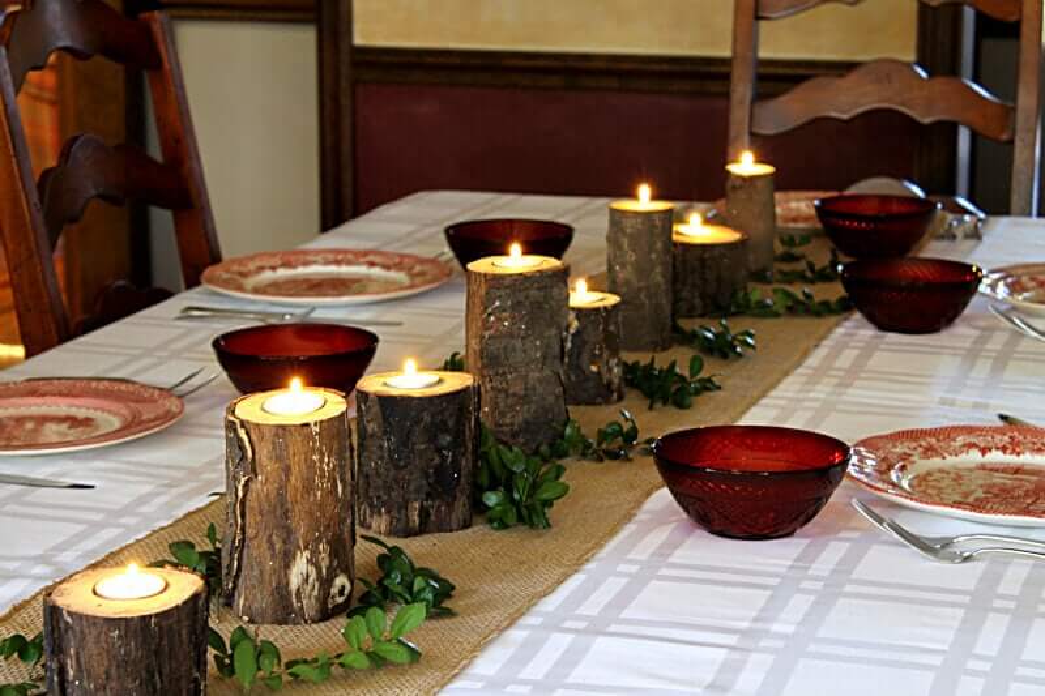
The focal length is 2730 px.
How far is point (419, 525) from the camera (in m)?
2.039
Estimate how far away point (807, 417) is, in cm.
232.0
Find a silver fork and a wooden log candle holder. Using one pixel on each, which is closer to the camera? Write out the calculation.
Silver fork: at (243, 314), depth: about 267.7 cm
Wooden log candle holder: at (288, 506), depth: about 189.0 cm
Compare the depths: 189.0 < 267.7
Closer: wooden log candle holder
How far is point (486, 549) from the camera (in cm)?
201.7
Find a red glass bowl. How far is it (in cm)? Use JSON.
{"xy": [750, 478], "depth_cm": 199.3}
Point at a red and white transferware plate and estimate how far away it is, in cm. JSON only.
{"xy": [325, 276], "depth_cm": 285.2}
